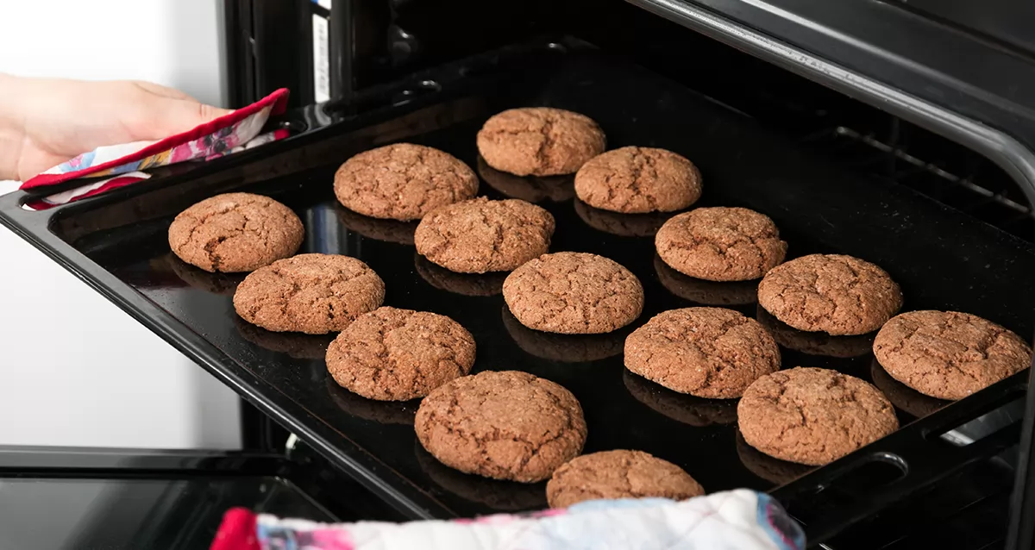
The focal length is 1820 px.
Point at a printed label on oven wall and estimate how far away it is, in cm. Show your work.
Position in the image: (321, 59)
Opposite edges: (319, 15), (321, 103)
Apparent size = √((321 - 319)² + (103 - 15)²) = 88 px
True size ≈ 5.0 cm
Distance from the camera = focal length × true size / apparent size = 1820 × 5.0 / 88 = 103.4 cm
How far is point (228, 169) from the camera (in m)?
1.003
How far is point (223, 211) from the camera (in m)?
0.954
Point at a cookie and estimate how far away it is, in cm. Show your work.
Position in the image: (502, 426)
Opposite edges: (417, 420), (585, 430)
Apparent size = √((585 - 417)² + (430 - 420)²) = 168 px
True size ≈ 7.4 cm
Distance from the camera = focal length × true size / apparent size = 1820 × 7.4 / 168 = 80.2 cm
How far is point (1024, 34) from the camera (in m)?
0.656
